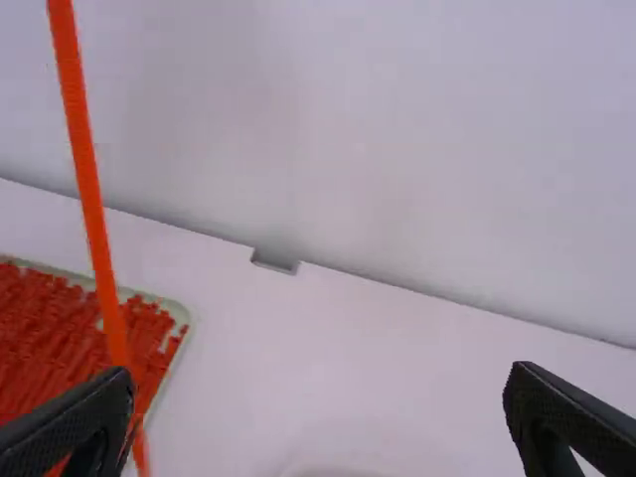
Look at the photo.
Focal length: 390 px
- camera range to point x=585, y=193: 44.4 cm
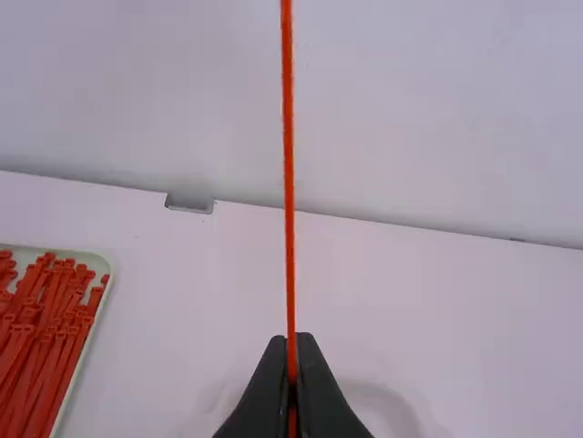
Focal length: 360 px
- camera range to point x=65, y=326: 33.2 cm
